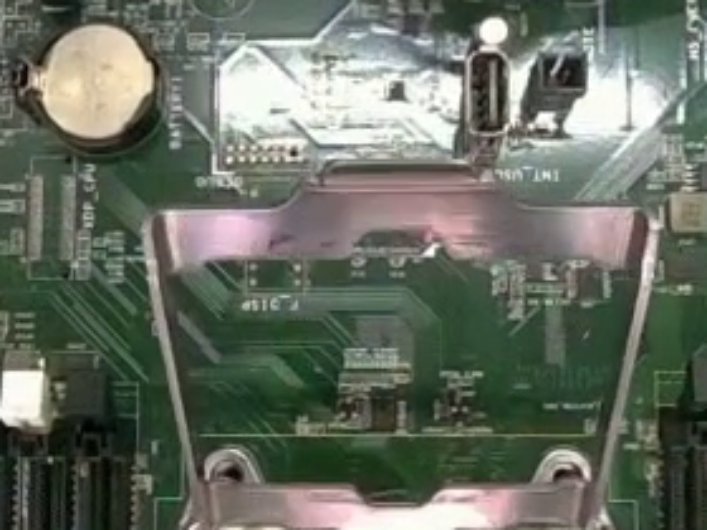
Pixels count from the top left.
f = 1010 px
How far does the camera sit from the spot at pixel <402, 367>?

16.8 centimeters

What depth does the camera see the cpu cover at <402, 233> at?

17.3 centimeters

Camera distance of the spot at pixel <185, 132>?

17.6 centimeters

